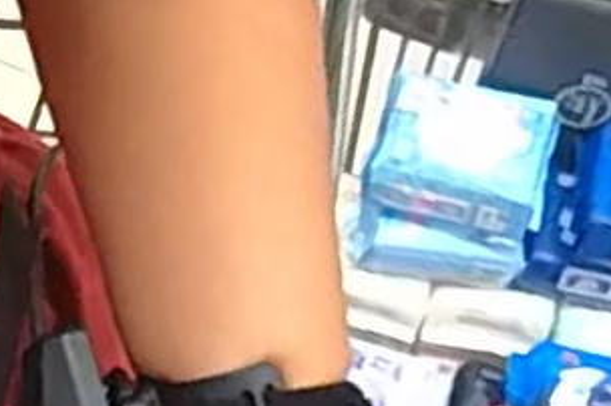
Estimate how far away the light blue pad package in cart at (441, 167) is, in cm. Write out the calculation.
Endpoints: (473, 85), (432, 282)
True size ≈ 14.8 cm
Size in the image = √((473 - 432)² + (282 - 85)²) = 201 px
Focal length ≈ 1270 px
Depth = focal length · true size / size in the image = 1270 · 14.8 / 201 = 93.5 cm
